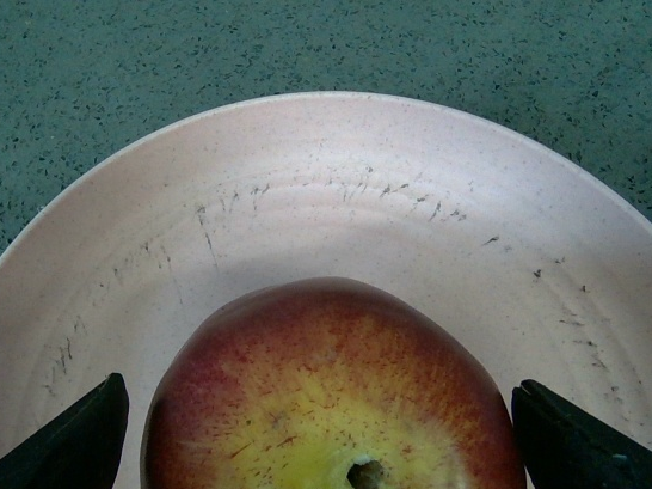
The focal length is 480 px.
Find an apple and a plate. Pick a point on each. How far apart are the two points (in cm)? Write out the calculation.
Apple: pixel (325, 435), depth ≈ 7.4 cm
Plate: pixel (420, 200), depth ≈ 17.2 cm
Offset across the image ≈ 7.2 cm
Depth offset = 17.2 - 7.4 = 9.8 cm
Distance = √(offset across the image² + depth offset²) = √(7.2² + 9.8²) = 12.2 cm
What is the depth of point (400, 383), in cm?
7.7
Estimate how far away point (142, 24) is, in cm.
23.2
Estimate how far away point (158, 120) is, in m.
0.20
